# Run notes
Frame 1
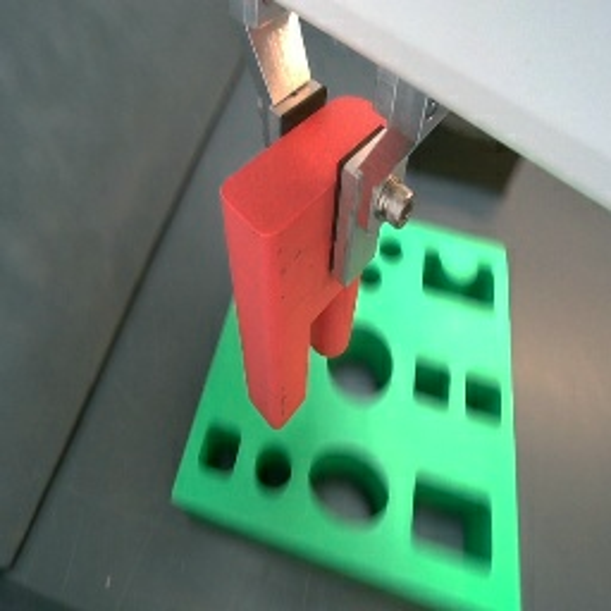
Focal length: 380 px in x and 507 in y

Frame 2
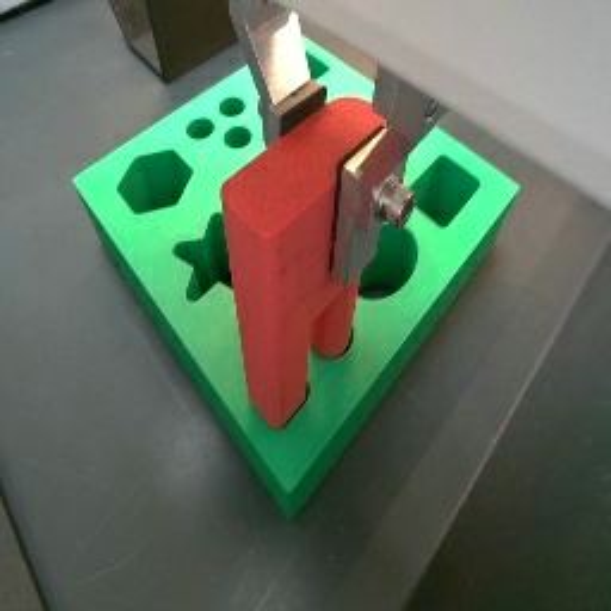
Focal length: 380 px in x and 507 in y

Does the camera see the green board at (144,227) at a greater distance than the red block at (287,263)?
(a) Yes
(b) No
a
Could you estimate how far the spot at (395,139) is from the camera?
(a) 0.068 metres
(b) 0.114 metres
b
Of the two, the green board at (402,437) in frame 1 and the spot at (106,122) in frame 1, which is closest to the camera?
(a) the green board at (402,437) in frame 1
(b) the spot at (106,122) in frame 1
a
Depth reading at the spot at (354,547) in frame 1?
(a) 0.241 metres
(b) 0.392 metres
a
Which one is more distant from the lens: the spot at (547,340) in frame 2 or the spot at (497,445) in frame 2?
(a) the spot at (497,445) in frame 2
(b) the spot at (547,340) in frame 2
b
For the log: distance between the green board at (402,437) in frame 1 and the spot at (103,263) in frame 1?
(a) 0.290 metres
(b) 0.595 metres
a
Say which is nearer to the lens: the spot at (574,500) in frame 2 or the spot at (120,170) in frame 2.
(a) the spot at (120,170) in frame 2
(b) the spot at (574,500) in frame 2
b
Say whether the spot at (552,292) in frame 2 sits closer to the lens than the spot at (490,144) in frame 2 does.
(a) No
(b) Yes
b
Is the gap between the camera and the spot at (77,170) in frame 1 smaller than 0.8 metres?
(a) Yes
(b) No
a
